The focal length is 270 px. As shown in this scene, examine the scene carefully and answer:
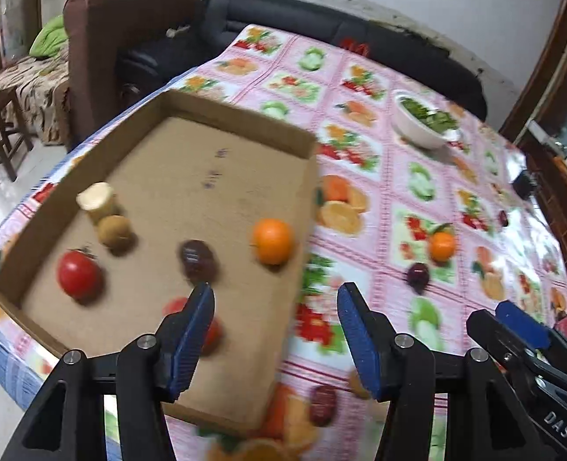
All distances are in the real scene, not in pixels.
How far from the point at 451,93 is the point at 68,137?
223.7 cm

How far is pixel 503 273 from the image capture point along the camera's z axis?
0.985 feet

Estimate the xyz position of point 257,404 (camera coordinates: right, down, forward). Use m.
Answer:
(-0.014, 0.098, 0.128)

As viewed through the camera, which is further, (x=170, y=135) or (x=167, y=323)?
(x=170, y=135)

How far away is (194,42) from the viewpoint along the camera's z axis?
1185mm

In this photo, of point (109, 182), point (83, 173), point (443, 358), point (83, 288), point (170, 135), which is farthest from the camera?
point (170, 135)

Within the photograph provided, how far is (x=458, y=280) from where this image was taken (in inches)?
10.72

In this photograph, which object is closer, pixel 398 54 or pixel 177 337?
pixel 177 337

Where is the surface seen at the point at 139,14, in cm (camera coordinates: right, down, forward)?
(-72.2, -107.9, 88.5)

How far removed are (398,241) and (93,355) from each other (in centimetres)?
30.6

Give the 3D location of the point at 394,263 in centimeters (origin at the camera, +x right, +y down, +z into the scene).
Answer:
(11.5, 3.5, 26.4)

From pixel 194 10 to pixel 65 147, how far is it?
1.181 meters

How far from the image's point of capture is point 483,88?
1.178m

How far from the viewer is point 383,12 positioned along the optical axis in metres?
1.167

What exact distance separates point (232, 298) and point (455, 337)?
0.744 ft

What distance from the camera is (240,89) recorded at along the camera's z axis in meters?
0.394

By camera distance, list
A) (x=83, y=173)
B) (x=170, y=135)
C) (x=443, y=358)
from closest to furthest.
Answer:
(x=443, y=358), (x=83, y=173), (x=170, y=135)

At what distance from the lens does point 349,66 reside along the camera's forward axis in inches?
19.65

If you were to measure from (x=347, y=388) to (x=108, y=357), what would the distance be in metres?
0.171

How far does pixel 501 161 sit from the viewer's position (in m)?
0.520

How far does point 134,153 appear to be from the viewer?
25.4cm

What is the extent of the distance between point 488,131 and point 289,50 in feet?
1.858
